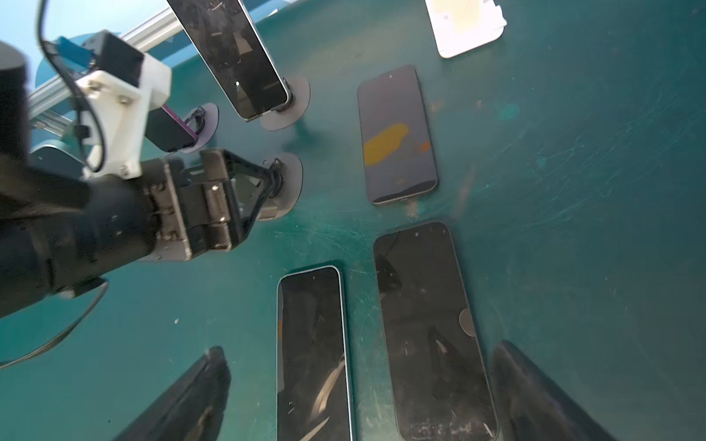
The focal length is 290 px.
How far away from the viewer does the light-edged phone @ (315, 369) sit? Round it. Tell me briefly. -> Looks like 27 centimeters.
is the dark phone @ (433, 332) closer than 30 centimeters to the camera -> yep
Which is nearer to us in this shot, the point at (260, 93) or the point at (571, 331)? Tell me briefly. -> the point at (571, 331)
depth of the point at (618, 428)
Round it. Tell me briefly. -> About 19 centimeters.
